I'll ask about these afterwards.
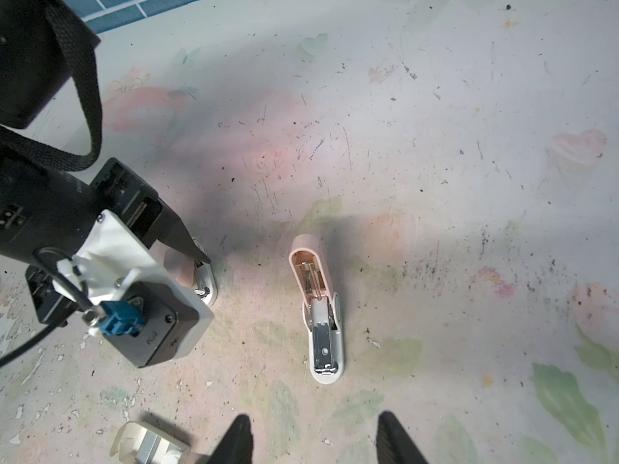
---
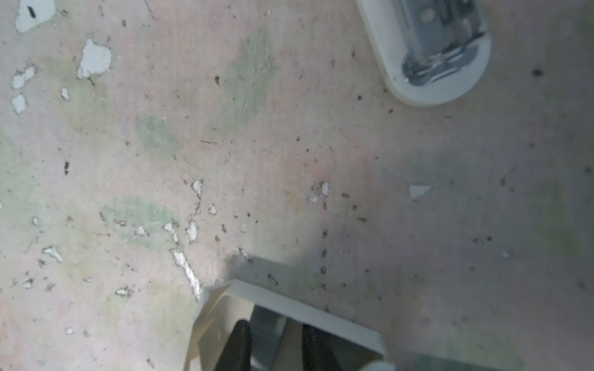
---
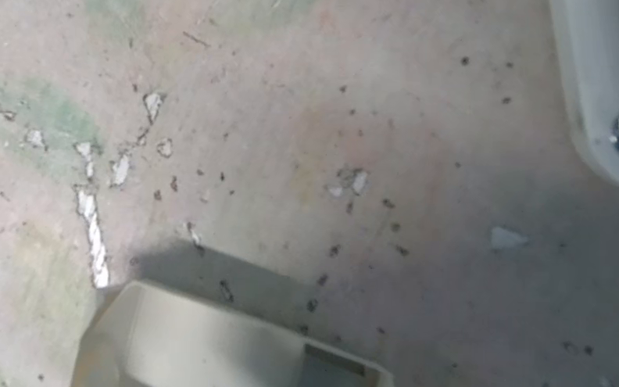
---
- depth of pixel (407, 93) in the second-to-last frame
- 0.083 m.
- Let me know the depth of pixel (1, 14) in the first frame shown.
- 0.118 m.
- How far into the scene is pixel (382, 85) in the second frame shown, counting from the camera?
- 0.090 m.
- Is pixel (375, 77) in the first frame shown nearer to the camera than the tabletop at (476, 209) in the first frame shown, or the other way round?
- The tabletop at (476, 209) in the first frame shown.
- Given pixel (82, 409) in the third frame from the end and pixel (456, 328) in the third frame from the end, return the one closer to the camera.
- Pixel (456, 328) in the third frame from the end.
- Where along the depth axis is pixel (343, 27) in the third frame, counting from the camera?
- 0.111 m.
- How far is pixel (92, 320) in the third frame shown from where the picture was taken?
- 0.111 m.
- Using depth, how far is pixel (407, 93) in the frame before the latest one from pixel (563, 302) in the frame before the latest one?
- 0.076 m.
